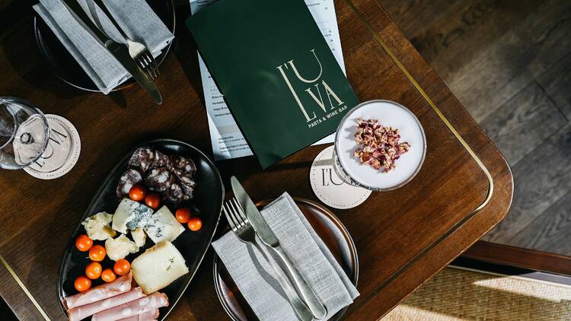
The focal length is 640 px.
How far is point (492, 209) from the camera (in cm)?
85.7
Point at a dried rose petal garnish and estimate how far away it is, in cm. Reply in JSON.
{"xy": [378, 144], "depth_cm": 78.8}
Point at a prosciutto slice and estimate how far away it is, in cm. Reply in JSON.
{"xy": [100, 292], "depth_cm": 82.1}
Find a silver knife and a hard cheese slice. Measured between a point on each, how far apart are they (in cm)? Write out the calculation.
Silver knife: at (277, 248), depth ≈ 80.2 cm
Hard cheese slice: at (158, 267), depth ≈ 82.6 cm
Offset across the image ≈ 15.6 cm
Depth offset = 82.6 − 80.2 = 2.4 cm
Total distance = √(offset across the image² + depth offset²) = √(15.6² + 2.4²) = 15.8 cm
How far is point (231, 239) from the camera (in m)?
0.81
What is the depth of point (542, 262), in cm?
94.4
